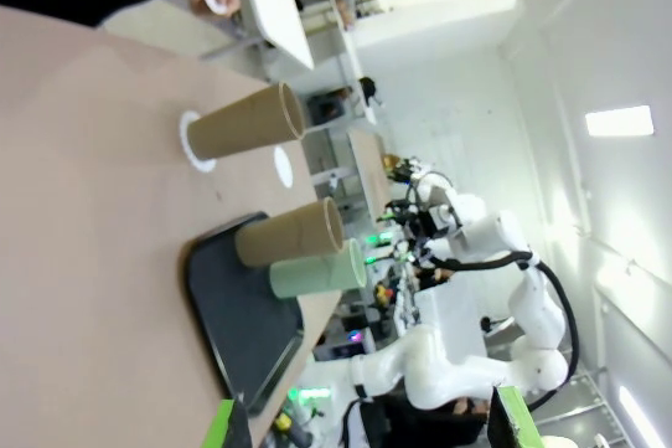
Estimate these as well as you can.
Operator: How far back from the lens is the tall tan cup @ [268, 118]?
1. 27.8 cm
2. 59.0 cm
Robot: 2
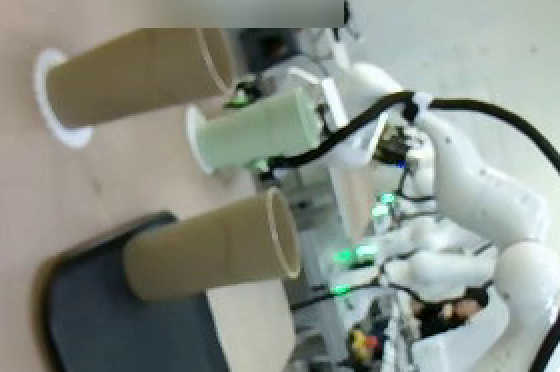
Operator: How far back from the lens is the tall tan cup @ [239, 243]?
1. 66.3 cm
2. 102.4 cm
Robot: 1
